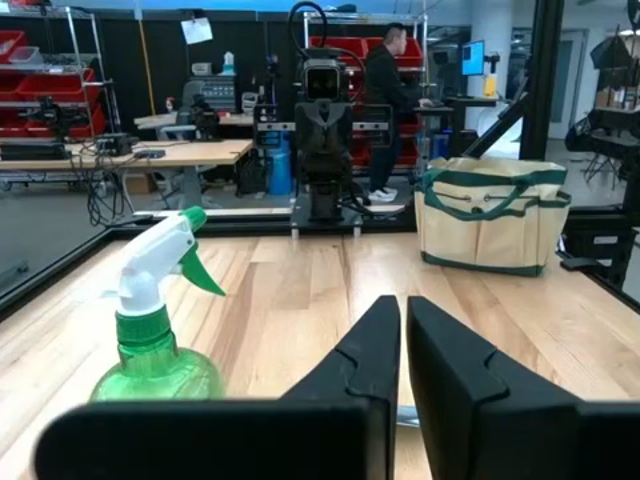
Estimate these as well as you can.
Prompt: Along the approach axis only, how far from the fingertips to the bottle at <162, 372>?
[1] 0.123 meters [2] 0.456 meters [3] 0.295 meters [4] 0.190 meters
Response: 1

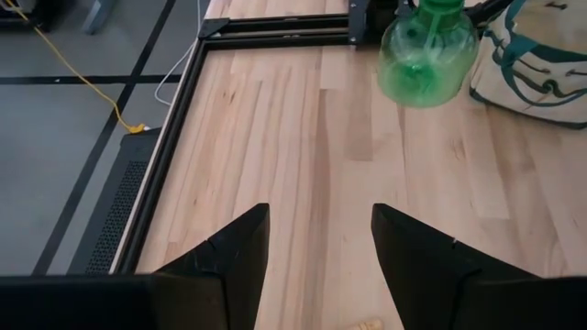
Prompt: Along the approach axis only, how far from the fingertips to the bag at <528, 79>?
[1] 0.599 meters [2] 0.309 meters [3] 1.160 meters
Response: 2

